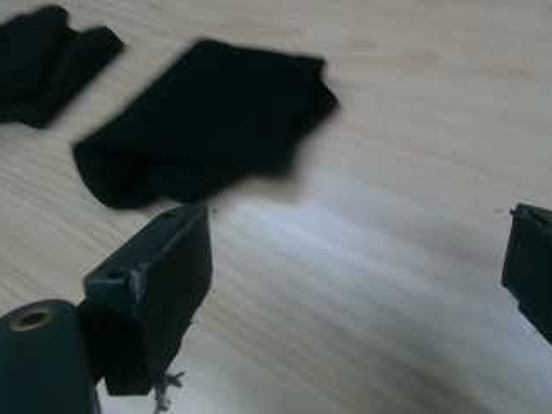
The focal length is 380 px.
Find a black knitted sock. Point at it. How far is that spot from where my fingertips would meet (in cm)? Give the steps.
Where the fingertips would meet: pixel (349, 228), depth ~ 11.2 cm
Black knitted sock: pixel (214, 125), depth ~ 18.4 cm
Ahead = object depth - fingertip depth = 18.4 - 11.2 = 7.2 cm
Right of the fingertips ~ -6.1 cm
Down from the fingertips ~ -4.7 cm
Straight-line distance = sqrt(ahead**2 + right**2 + down**2) = sqrt(7.2**2 + (-6.1)**2 + (-4.7)**2) = 10.5 cm
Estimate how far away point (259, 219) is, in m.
0.17
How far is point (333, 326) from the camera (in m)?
0.14
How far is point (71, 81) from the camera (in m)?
0.23
